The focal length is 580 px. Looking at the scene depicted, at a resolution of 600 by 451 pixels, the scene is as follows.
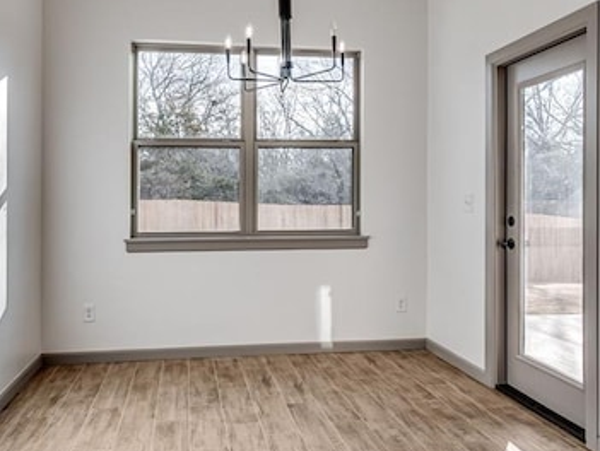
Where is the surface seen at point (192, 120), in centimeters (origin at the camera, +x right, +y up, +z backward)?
(-83, 81, -433)

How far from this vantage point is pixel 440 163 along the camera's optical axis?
4.48m

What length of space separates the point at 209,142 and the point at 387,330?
2.03 metres

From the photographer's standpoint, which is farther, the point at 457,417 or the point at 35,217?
the point at 35,217

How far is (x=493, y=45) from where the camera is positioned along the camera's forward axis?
3.70m

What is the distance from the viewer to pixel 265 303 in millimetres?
4437

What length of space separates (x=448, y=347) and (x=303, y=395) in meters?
1.34

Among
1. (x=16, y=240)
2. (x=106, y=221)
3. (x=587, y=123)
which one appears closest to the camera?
(x=587, y=123)

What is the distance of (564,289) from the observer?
3.22 metres

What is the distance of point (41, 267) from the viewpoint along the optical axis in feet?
13.2

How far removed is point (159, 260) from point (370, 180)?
1740 millimetres

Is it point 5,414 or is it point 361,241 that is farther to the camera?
point 361,241

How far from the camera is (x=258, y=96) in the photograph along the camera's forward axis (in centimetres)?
444

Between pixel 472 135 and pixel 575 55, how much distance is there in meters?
1.01

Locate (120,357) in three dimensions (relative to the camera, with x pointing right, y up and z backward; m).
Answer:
(-1.32, -0.97, -4.19)

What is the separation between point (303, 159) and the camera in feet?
14.9

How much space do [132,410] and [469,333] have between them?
2.27m

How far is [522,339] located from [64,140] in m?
3.36

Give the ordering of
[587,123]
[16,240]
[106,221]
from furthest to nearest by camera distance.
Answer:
[106,221], [16,240], [587,123]

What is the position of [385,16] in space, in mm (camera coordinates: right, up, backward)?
(666, 1656, -4552)

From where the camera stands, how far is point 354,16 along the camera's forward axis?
450cm

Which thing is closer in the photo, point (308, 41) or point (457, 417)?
point (457, 417)

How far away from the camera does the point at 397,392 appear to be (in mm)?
3673
